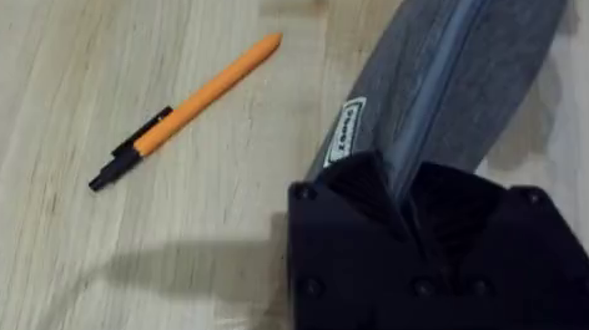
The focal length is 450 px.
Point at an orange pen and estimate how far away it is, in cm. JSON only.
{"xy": [171, 120], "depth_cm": 26.8}
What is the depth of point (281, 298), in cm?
24.7
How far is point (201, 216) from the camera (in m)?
0.26
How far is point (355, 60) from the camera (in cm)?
29.1
